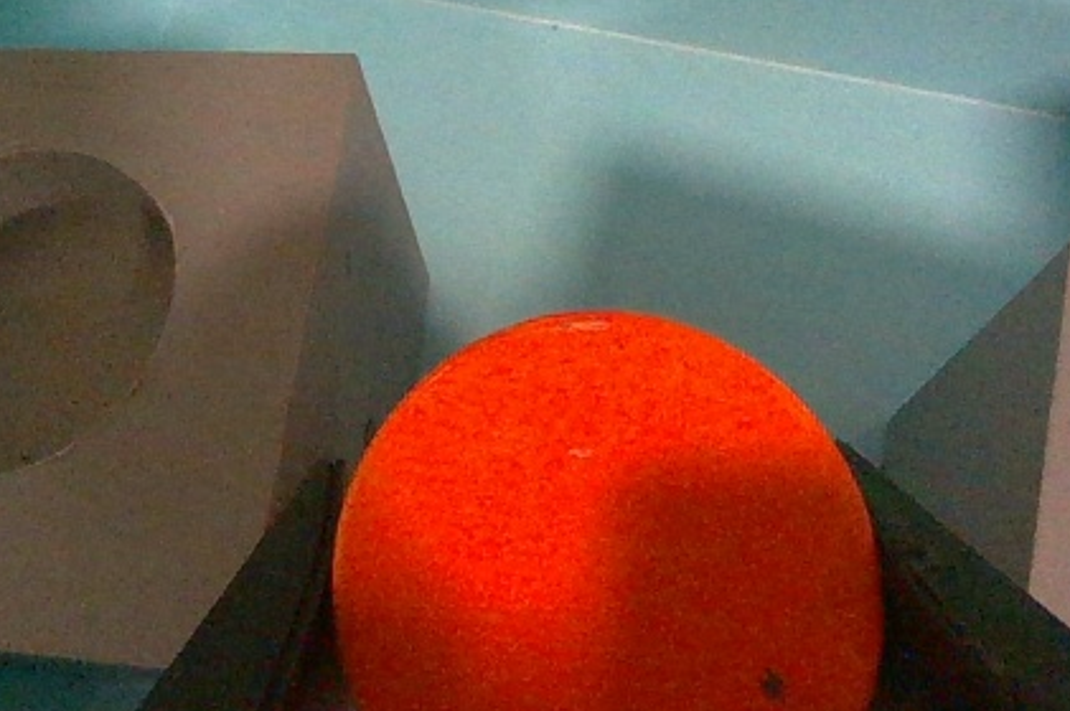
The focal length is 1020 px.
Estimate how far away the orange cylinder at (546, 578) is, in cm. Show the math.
Actual size ≈ 4.4 cm
Endpoints: (334, 578), (878, 578)
Size in the image = 878 − 334 = 544 px
Distance from the camera = focal length × actual size / size in the image = 1020 × 4.4 / 544 = 8.2 cm
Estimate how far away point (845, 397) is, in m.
0.213
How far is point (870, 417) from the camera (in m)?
0.211
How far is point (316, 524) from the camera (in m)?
0.085
